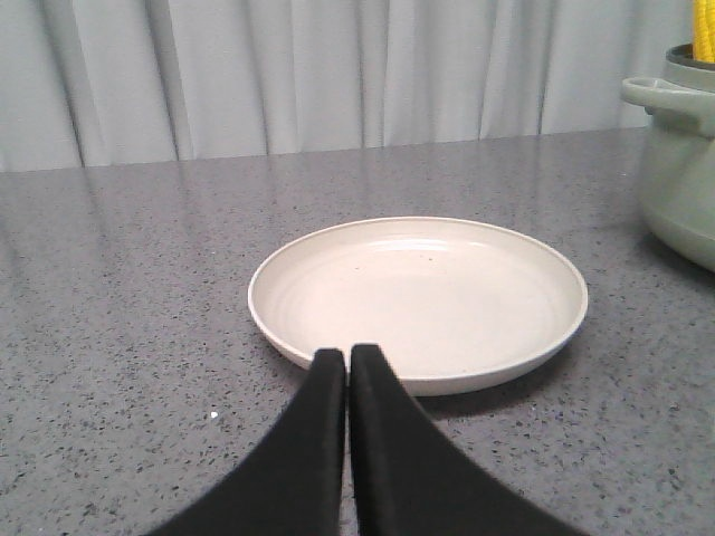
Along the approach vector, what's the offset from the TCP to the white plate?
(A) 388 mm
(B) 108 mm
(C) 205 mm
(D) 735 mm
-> C
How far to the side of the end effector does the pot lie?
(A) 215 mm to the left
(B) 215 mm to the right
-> B
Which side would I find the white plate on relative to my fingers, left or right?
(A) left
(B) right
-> B
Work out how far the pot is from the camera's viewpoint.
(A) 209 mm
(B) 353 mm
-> B
